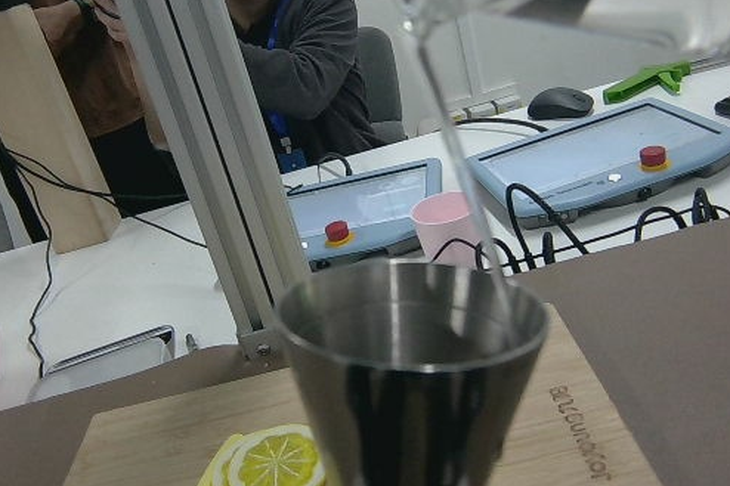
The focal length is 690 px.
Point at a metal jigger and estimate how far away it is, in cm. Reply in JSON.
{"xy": [373, 316], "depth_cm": 13.7}
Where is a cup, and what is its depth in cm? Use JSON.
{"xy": [442, 216], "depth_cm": 75.0}
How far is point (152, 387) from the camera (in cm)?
52.0
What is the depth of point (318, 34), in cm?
120.5
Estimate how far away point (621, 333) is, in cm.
44.3
